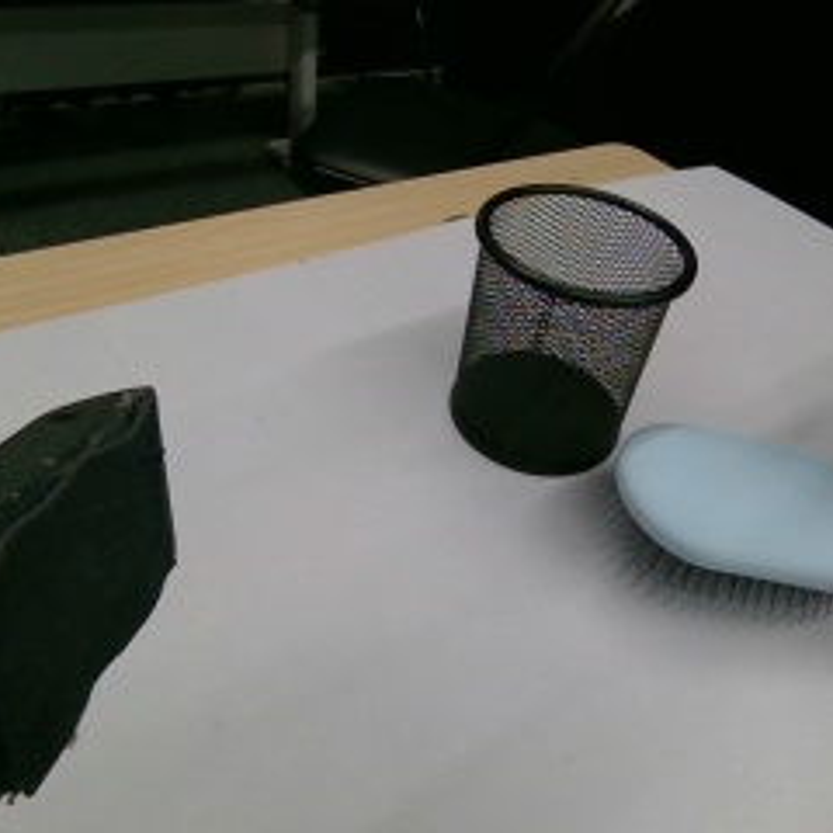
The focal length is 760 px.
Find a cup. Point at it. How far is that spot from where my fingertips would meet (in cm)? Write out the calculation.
Where the fingertips would meet: pixel (545, 430), depth ~ 11.2 cm
Cup: pixel (588, 265), depth ~ 34.3 cm
Forward = object depth - fingertip depth = 34.3 - 11.2 = 23.1 cm
Right of the fingertips ~ 4.0 cm
Down from the fingertips ~ -7.1 cm
Total distance = sqrt(forward**2 + right**2 + down**2) = sqrt(23.1**2 + 4.0**2 + (-7.1)**2) = 24.5 cm
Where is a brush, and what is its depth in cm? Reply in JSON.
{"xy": [751, 536], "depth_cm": 27.2}
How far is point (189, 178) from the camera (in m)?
1.75
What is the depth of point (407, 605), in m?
0.28
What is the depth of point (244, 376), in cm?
35.6
